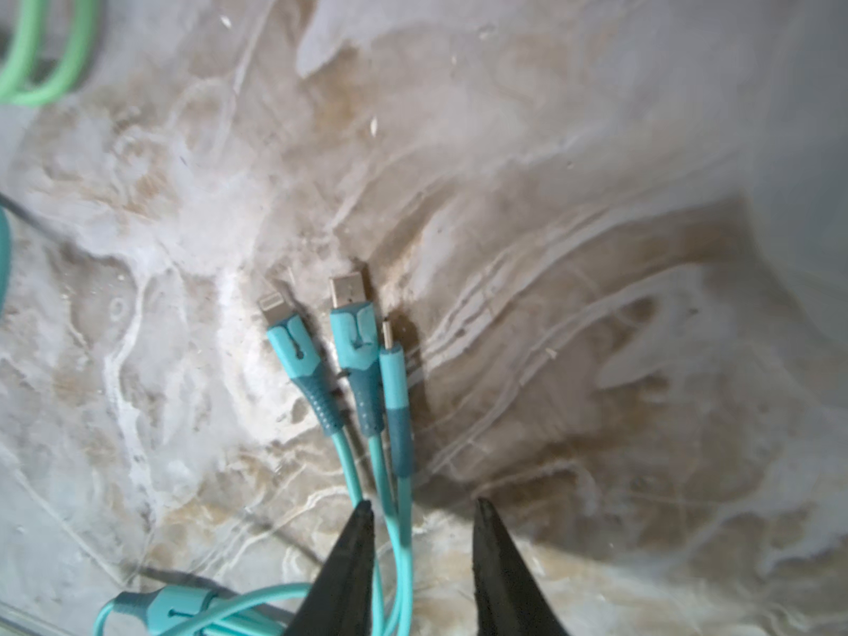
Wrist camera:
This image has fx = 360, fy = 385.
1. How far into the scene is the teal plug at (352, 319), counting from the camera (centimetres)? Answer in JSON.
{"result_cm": 8.5}
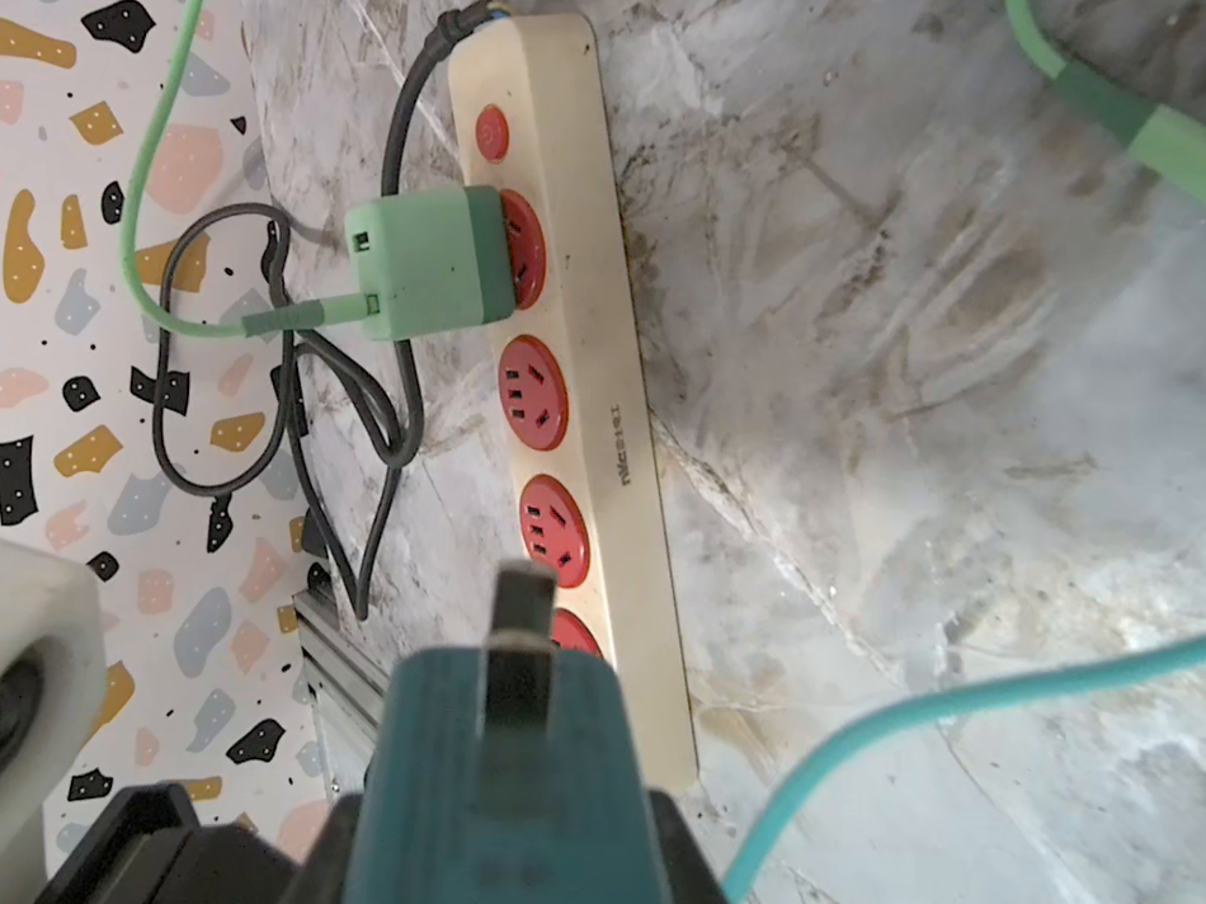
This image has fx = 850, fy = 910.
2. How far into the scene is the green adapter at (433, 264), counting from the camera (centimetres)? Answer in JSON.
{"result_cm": 25.7}
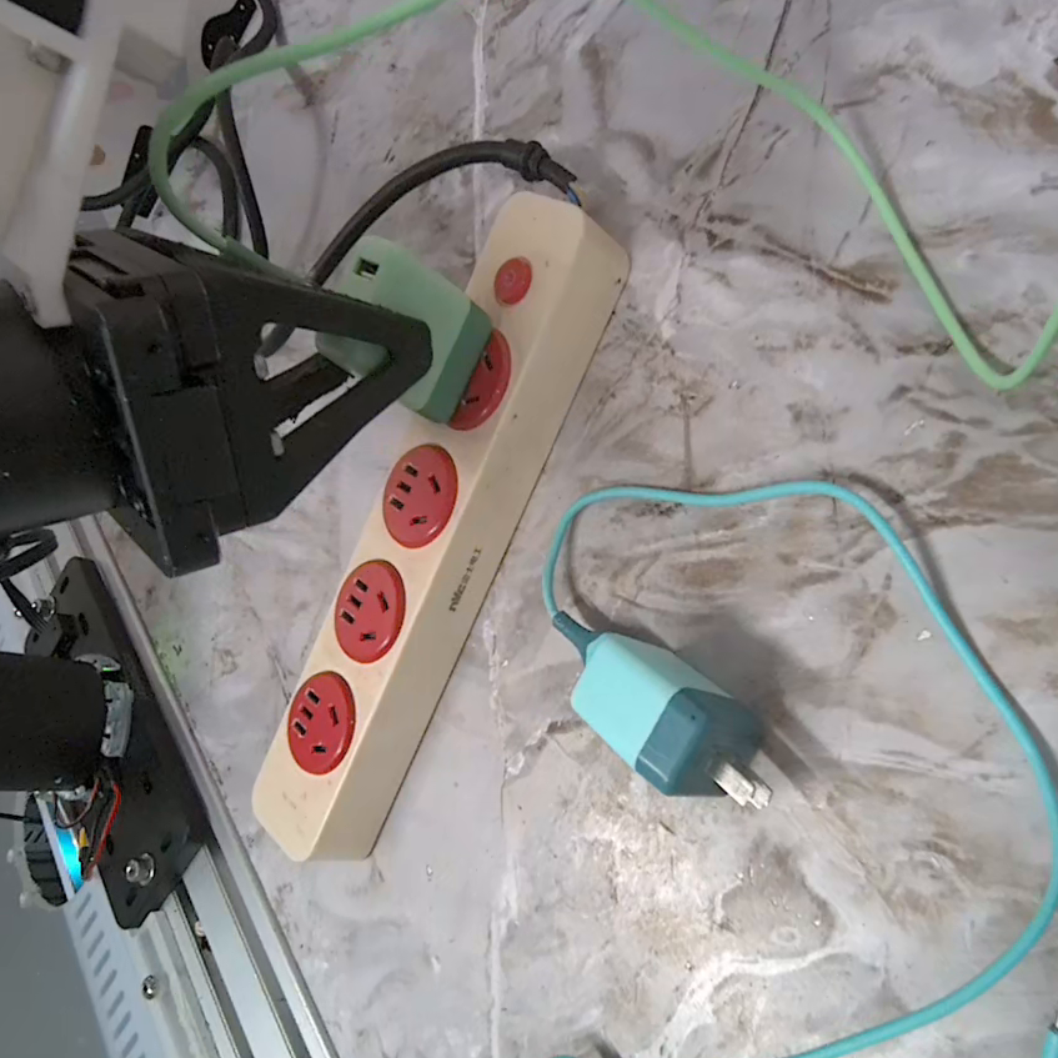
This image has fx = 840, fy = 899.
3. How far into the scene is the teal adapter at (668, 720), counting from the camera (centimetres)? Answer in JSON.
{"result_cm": 22.9}
